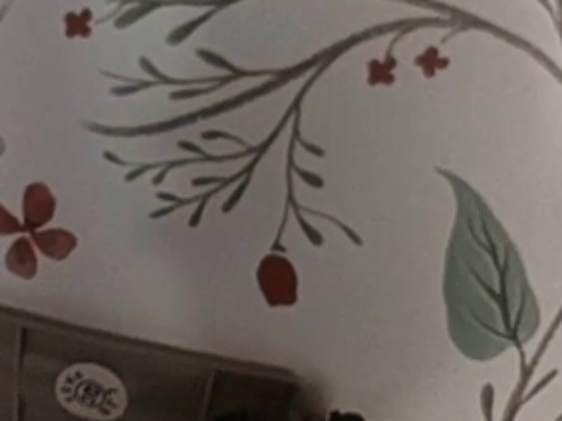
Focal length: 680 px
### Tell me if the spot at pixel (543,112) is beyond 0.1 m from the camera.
no

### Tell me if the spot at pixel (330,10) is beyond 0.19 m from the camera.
no

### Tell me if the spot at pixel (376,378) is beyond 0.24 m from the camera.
no

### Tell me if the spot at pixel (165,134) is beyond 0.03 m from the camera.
yes

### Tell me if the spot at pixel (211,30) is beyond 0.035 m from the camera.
yes

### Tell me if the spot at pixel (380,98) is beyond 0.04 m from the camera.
yes

